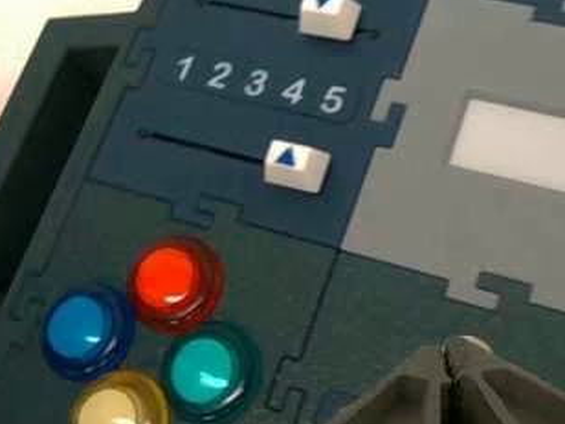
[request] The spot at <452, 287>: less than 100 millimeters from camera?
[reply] No
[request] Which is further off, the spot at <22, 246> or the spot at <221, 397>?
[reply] The spot at <22, 246>, by depth.
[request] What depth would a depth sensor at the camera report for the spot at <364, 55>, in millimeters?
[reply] About 274 millimeters.
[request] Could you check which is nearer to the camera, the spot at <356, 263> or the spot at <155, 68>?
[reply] That's the spot at <356, 263>.
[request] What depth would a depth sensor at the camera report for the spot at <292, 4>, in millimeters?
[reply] I'd say 290 millimeters.
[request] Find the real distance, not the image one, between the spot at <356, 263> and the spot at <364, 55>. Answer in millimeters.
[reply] My estimate is 75 millimeters.
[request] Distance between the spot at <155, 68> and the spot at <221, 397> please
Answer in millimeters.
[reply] About 127 millimeters.
